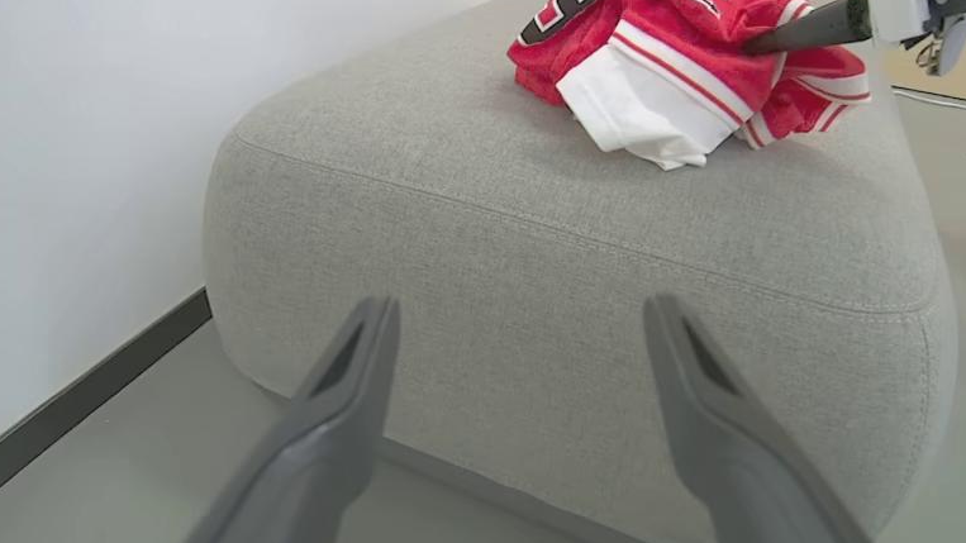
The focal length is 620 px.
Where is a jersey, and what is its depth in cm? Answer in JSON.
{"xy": [661, 55], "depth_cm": 37.1}
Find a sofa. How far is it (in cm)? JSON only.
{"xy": [547, 232], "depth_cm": 36.7}
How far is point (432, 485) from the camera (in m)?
0.56
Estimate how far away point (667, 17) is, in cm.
37.6
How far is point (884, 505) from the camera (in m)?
0.36
